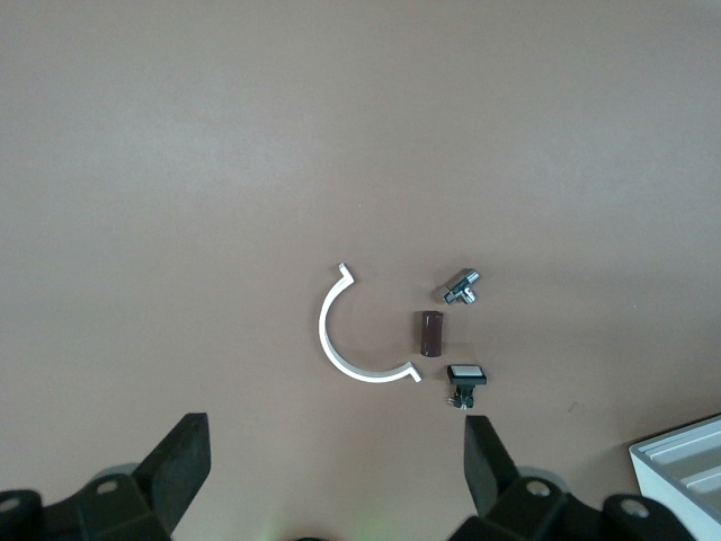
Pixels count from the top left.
- How far back from the lens is the point at [58, 263] in inches? Answer in JSON.
- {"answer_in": 23.7}
- What's the camera depth reading for the point at [138, 257] in inches? Answer in JSON.
- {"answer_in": 23.8}
- How far does the point at [623, 133] lie from the point of view of this shot in inches? Answer in JSON.
- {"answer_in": 23.4}
- Could you estimate how far the point at [123, 24] is from the camera in inches? Answer in JSON.
- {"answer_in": 21.8}
- What's the z-distance of the point at [30, 486] from the camera in inches? Answer in JSON.
- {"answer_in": 25.9}
- Find the depth of the point at [443, 524]. (Unit: inches) Answer in JSON.
- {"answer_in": 27.1}
